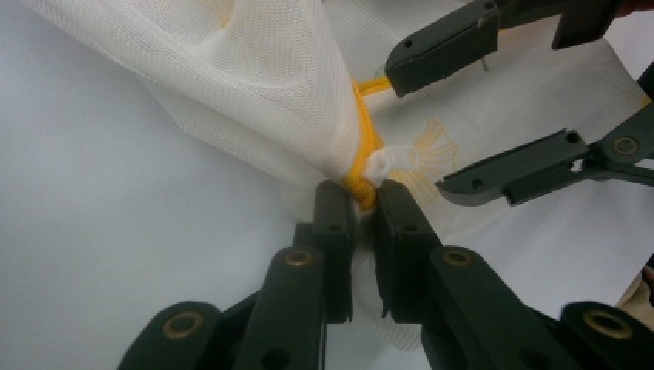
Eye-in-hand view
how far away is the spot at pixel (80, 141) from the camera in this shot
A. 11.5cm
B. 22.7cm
A
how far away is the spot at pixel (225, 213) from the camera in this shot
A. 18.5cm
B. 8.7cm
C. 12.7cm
C
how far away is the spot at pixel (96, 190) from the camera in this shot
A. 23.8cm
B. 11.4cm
B
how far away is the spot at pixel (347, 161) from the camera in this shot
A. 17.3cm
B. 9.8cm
B
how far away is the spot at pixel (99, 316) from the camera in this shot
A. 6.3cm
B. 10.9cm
B
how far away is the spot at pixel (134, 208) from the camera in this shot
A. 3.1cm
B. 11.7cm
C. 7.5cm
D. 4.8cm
B
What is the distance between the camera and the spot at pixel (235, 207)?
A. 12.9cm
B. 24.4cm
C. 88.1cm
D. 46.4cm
A
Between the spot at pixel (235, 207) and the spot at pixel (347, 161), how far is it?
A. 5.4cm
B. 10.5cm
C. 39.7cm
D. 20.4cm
A
